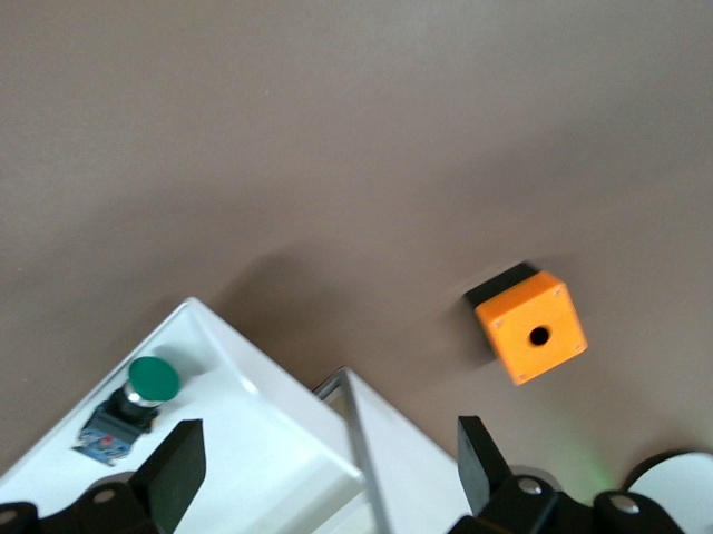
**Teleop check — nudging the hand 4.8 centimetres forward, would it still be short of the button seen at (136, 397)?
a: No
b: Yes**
b: Yes

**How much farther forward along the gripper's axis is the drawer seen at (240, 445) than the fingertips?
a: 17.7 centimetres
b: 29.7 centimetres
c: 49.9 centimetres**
a: 17.7 centimetres

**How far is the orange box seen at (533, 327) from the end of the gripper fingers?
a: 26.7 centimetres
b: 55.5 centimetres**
a: 26.7 centimetres

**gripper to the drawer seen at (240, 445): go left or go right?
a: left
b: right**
a: left

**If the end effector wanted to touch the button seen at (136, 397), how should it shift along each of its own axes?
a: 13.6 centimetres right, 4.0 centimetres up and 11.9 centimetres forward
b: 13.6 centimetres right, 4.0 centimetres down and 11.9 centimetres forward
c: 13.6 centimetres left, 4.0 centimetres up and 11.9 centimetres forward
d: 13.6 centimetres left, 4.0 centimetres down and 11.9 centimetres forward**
d: 13.6 centimetres left, 4.0 centimetres down and 11.9 centimetres forward

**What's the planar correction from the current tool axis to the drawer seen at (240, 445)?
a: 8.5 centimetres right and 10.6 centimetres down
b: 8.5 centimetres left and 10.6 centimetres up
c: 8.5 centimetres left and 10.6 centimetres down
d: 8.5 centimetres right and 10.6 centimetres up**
c: 8.5 centimetres left and 10.6 centimetres down

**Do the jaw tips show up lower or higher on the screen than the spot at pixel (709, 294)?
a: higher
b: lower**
b: lower

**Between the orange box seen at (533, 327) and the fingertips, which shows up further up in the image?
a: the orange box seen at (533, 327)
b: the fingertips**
a: the orange box seen at (533, 327)

